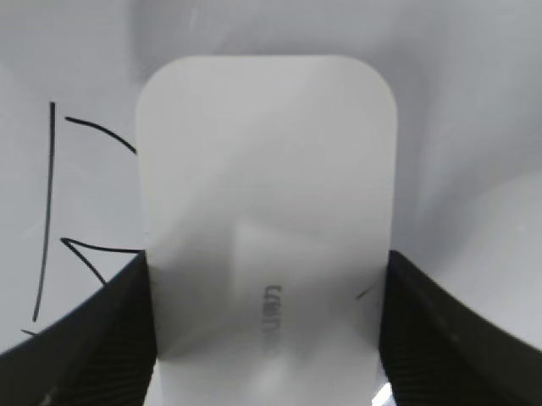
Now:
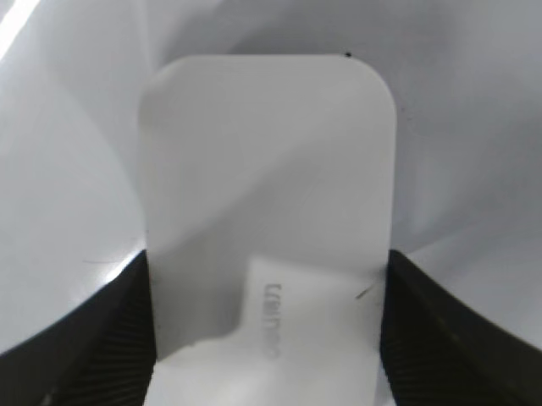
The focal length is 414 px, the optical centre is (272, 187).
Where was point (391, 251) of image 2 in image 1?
on the gripper
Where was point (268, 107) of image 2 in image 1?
out of view
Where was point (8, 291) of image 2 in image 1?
out of view
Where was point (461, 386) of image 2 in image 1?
on the gripper
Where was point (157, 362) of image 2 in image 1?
moved
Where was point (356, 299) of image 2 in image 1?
moved
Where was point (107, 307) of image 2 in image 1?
on the gripper
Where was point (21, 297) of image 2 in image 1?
out of view
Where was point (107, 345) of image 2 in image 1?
on the gripper
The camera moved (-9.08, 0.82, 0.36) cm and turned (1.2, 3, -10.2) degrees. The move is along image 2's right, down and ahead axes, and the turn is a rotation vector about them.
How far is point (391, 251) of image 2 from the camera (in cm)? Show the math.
Same point in image 1: it moves with the camera, so can't triangulate
Estimated depth ≈ 11.3 cm
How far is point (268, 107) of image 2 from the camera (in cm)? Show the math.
Same point in image 1: out of view, so can't triangulate
Estimated depth ≈ 9.7 cm
